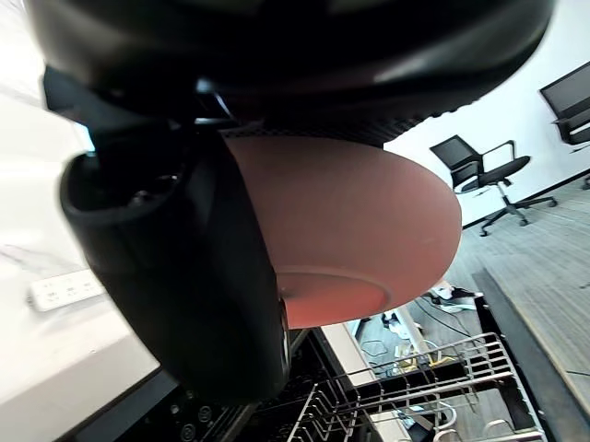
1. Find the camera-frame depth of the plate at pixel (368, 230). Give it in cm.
About 8.5 centimetres
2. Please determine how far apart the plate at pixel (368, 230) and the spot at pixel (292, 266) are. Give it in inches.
About 1.0 inches
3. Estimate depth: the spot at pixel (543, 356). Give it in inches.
About 9.6 inches
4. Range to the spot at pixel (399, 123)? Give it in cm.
About 6.7 centimetres
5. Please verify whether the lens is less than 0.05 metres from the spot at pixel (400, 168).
No
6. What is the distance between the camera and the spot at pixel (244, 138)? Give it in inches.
About 2.8 inches
